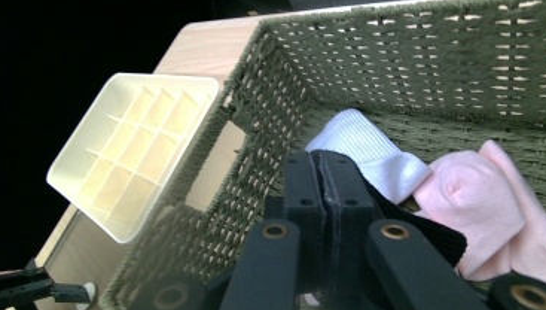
Between the white sock at pixel (x=366, y=151) and the pink sock at pixel (x=493, y=210), the one closer to the camera is the pink sock.
From where the picture was taken, the spot at pixel (x=467, y=184) is about 203 mm away.
The pink sock at pixel (x=493, y=210) and the white sock at pixel (x=366, y=151) sit about 102 mm from each other.
A string stretched from the spot at pixel (x=469, y=60) to the spot at pixel (x=34, y=124) would measure 1351 mm.
The camera is separated from the spot at pixel (x=119, y=194) by 447 mm.
